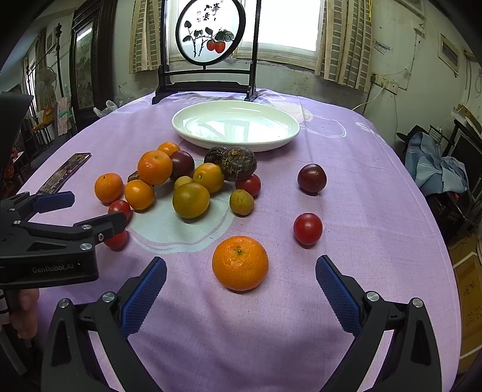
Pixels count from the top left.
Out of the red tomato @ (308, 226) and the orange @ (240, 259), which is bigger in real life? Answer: the orange
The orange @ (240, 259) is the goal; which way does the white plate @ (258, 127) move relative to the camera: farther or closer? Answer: closer
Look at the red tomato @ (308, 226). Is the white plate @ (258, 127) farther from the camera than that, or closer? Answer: farther
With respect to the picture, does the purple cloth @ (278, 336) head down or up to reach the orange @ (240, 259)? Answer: up
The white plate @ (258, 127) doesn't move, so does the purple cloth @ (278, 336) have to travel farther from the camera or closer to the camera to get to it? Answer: farther
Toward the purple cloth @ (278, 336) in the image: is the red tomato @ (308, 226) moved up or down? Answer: down
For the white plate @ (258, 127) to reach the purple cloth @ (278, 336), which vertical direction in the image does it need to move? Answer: down
